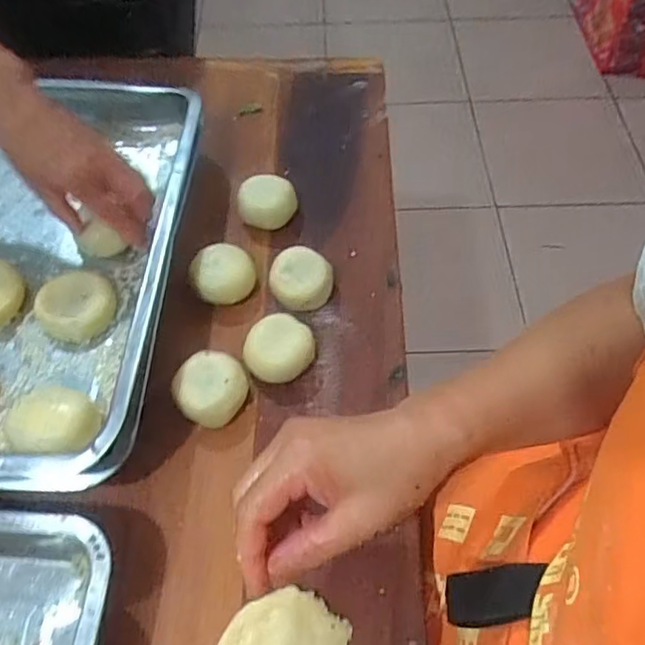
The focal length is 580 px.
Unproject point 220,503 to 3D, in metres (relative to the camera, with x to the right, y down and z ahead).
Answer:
(-0.074, 0.131, 0.424)

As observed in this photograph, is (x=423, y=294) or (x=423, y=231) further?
(x=423, y=294)

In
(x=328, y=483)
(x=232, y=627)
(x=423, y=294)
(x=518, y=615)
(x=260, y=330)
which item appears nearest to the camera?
(x=328, y=483)

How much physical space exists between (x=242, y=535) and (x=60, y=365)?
227 millimetres

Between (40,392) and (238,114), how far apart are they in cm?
37.7

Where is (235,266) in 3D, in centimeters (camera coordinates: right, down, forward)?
(-7.6, -4.8, 50.8)

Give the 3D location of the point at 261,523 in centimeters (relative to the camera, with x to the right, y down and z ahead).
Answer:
(-3.2, 10.5, 30.6)

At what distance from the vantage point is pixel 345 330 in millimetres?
499

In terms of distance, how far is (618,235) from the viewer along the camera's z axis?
1.593m

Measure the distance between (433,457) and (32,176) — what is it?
1.214 ft

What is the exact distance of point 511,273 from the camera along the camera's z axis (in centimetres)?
175.0

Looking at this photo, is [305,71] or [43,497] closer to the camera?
[43,497]

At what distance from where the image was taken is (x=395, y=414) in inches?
13.52

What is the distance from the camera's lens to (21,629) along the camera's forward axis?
0.371 m

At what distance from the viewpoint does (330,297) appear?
50.6 cm

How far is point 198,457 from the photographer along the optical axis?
0.439 metres

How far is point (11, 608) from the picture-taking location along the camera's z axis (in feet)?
1.240

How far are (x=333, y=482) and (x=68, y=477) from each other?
18.6cm

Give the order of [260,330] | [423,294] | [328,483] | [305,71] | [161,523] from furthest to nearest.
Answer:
[423,294] > [305,71] > [260,330] > [161,523] > [328,483]

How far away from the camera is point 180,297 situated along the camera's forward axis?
0.495 m

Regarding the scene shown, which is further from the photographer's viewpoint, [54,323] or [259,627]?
[54,323]

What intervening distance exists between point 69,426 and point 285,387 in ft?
0.524

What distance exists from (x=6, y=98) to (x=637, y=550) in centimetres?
47.6
